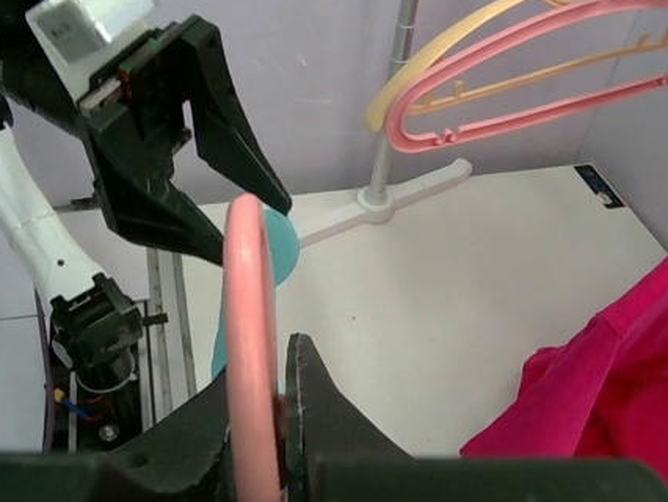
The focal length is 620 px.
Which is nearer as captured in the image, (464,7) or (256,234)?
(256,234)

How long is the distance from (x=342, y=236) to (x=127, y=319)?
1.228 feet

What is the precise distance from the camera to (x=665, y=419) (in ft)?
2.25

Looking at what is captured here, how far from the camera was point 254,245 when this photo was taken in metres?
0.09

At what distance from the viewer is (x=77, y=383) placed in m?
0.67

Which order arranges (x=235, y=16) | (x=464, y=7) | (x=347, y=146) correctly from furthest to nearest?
1. (x=347, y=146)
2. (x=464, y=7)
3. (x=235, y=16)

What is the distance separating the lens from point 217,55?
34.4 centimetres

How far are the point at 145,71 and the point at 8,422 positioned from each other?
0.51 meters

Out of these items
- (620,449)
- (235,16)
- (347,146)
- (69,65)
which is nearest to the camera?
(69,65)

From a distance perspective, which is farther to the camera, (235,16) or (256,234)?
(235,16)

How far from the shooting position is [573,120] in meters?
1.03

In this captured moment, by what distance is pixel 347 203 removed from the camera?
93.8 cm

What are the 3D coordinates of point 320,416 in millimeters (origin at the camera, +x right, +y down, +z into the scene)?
(-2, 24, 90)

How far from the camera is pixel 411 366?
0.74 metres

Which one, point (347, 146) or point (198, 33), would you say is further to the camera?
point (347, 146)

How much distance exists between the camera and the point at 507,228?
936 mm

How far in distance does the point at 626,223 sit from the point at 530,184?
0.16 meters

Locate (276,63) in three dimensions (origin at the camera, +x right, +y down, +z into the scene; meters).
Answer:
(-0.077, -0.249, 0.827)

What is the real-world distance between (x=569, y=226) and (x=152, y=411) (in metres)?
0.66

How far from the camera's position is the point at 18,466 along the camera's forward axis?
32 millimetres

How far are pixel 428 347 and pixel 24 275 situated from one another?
53.8 cm

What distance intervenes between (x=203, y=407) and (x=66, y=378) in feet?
2.21

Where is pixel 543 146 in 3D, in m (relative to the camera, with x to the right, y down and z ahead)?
(0.351, -0.175, 1.054)
